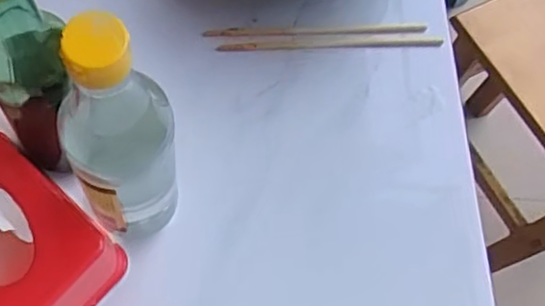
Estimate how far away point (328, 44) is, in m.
0.557
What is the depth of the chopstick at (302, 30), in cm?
56.8
